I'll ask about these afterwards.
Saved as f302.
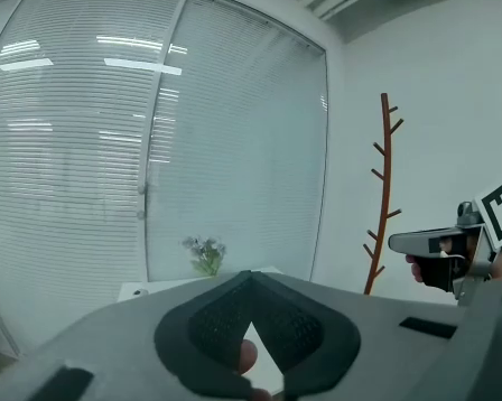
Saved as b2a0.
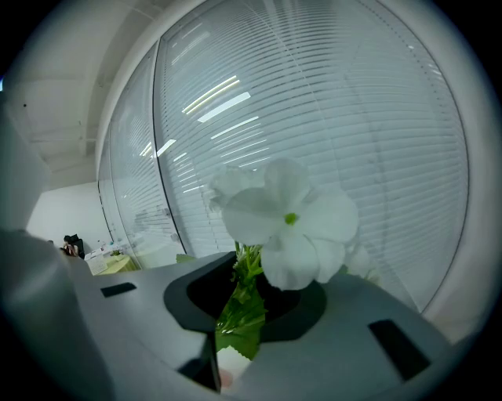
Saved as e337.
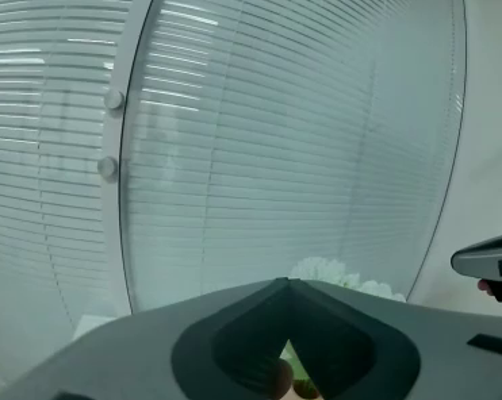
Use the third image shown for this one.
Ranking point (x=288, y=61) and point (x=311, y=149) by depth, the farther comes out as point (x=311, y=149).
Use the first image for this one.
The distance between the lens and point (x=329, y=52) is 103.5 cm.
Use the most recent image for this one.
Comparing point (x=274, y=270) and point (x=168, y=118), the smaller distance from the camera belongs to point (x=168, y=118).
